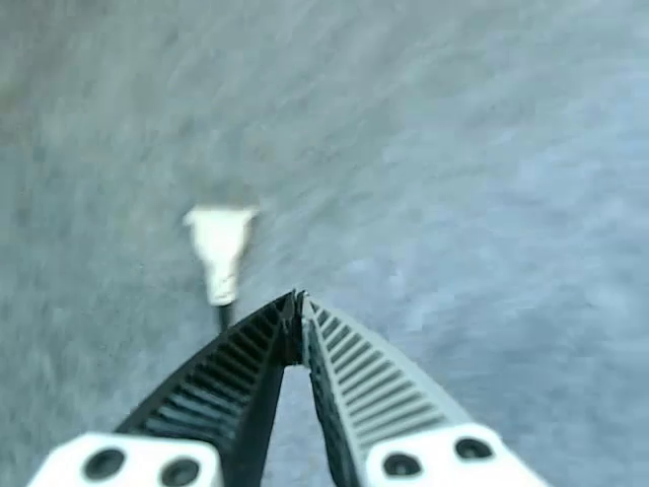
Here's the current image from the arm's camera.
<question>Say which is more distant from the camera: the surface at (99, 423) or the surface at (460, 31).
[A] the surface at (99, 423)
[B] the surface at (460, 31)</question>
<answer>A</answer>
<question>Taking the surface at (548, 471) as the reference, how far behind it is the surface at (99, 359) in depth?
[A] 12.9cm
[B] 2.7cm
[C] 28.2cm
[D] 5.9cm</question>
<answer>B</answer>
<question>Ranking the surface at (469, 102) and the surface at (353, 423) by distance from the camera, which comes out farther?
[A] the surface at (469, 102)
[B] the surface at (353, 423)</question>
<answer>A</answer>
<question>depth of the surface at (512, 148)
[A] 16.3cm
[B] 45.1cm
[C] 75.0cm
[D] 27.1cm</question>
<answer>A</answer>
